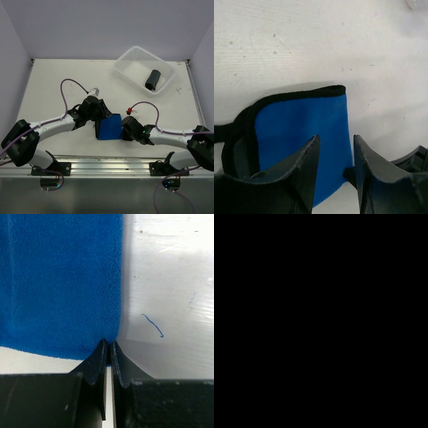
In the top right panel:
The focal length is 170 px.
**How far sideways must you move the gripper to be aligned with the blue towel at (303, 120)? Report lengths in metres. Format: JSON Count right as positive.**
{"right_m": -0.044}

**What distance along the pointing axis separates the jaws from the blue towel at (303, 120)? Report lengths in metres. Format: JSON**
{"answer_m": 0.050}

